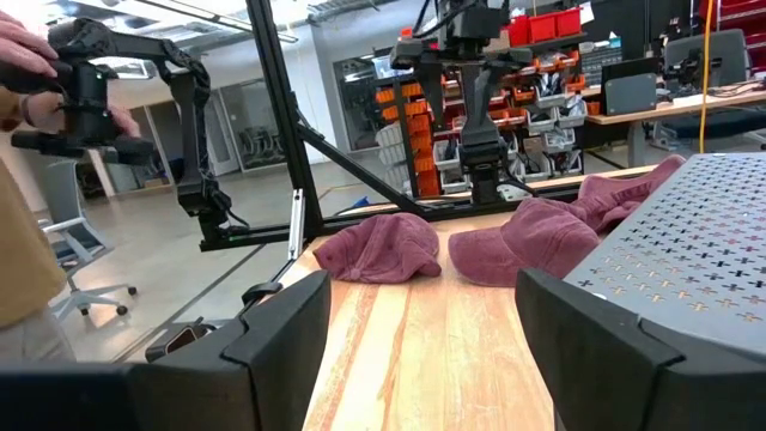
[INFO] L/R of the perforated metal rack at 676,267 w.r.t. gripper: right
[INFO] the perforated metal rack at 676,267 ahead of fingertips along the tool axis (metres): 0.088
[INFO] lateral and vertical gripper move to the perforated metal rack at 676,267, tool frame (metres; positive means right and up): (0.145, -0.041)
